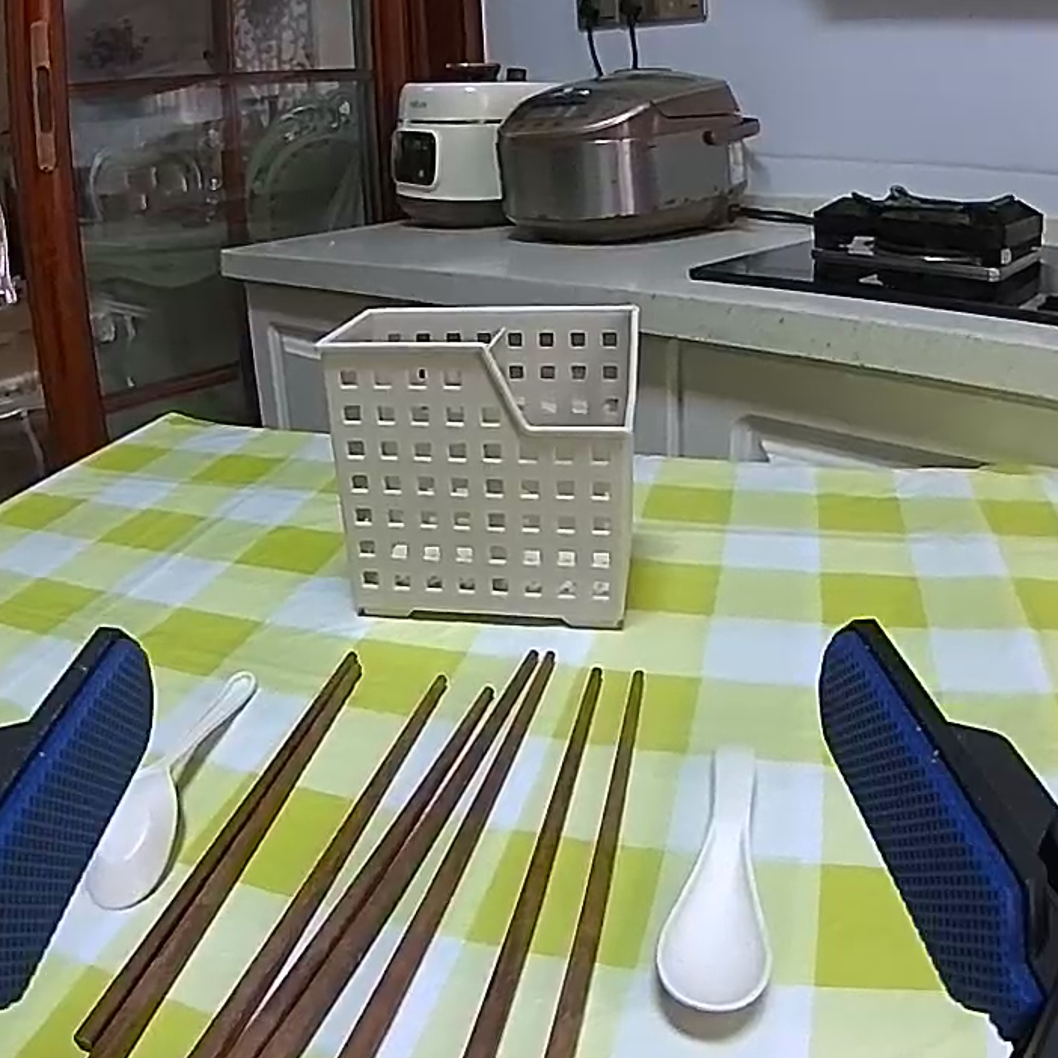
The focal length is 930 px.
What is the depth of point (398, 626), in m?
0.470
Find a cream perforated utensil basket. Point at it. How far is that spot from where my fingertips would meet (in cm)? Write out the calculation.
Where the fingertips would meet: pixel (495, 649), depth ~ 12.9 cm
Cream perforated utensil basket: pixel (477, 425), depth ~ 43.3 cm
Ahead = object depth - fingertip depth = 43.3 - 12.9 = 30.4 cm
Right of the fingertips ~ -0.6 cm
Down from the fingertips ~ -2.1 cm
Straight-line distance = sqrt(ahead**2 + right**2 + down**2) = sqrt(30.4**2 + (-0.6)**2 + (-2.1)**2) = 30.5 cm
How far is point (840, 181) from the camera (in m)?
1.260
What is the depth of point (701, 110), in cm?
114.4
